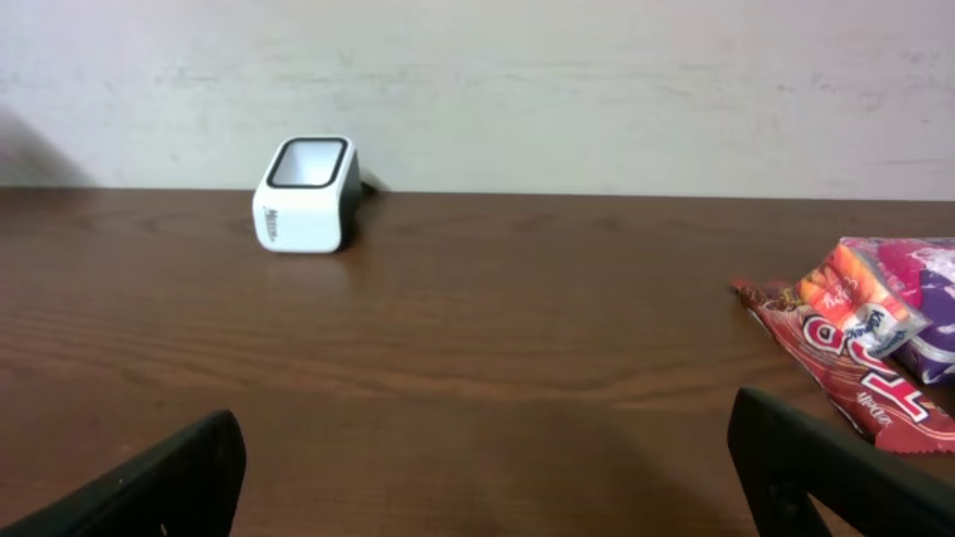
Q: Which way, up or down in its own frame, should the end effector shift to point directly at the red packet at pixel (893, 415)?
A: Down
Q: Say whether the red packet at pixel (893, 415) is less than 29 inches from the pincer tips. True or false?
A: True
